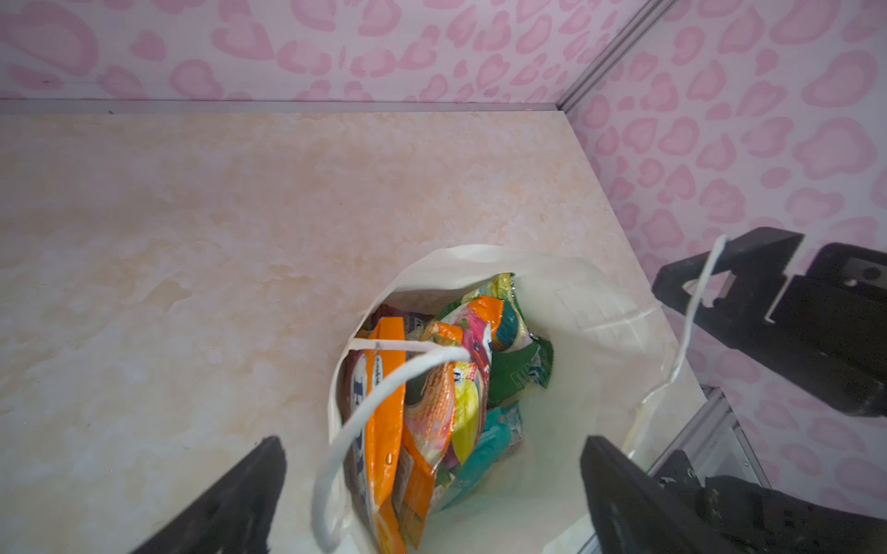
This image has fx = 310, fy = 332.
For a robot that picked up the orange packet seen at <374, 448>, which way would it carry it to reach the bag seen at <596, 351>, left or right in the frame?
right
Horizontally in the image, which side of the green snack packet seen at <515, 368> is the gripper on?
left
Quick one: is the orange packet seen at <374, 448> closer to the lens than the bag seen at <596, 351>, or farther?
closer
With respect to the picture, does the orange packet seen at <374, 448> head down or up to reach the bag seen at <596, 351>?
up
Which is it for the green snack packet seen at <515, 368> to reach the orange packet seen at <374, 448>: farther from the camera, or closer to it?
closer
